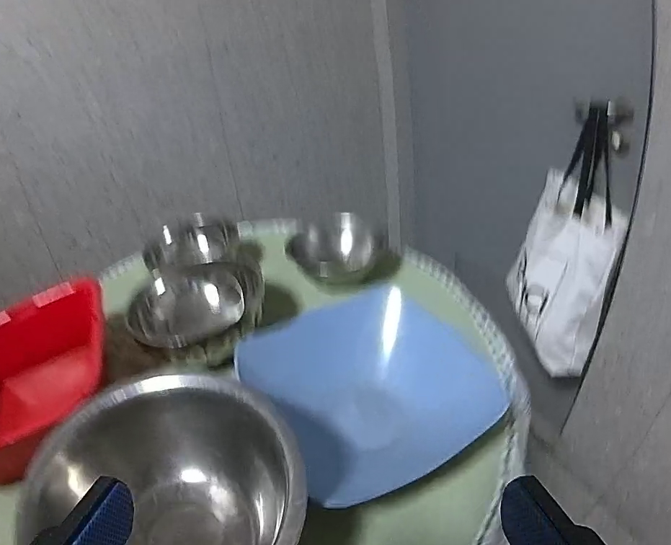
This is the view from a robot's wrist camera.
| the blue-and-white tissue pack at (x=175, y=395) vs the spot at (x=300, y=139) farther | not visible |
| true distance the spot at (x=238, y=320) to the grey door at (x=512, y=58) (meters) | 0.992 |
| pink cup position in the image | not in this picture |
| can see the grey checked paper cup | N |
